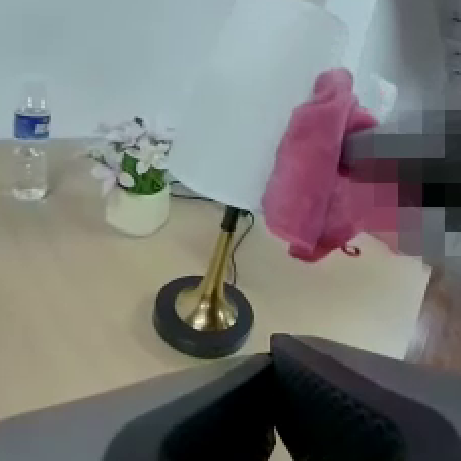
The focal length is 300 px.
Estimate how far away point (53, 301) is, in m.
0.320
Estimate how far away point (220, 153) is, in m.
0.236
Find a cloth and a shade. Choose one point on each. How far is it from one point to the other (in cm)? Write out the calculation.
Cloth: pixel (315, 173), depth ≈ 20.0 cm
Shade: pixel (254, 100), depth ≈ 22.9 cm
Gap across the image ≈ 7.1 cm
Depth gap = 22.9 - 20.0 = 2.9 cm
Straight-line distance = √(gap across the image² + depth gap²) = √(7.1² + 2.9²) = 7.7 cm
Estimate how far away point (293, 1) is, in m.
0.216
